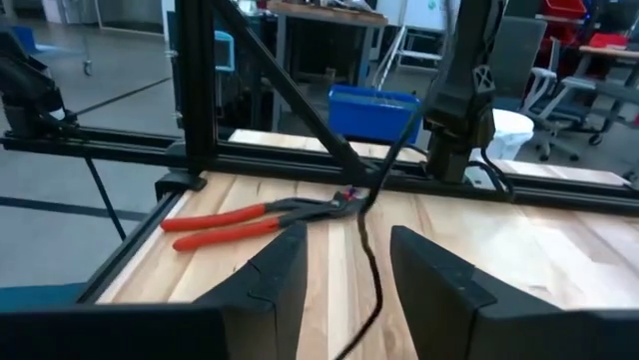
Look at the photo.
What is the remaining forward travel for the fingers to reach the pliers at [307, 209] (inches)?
10.0 in
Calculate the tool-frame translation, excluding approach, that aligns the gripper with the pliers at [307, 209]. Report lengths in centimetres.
Left by 2.8 cm / down by 11.0 cm
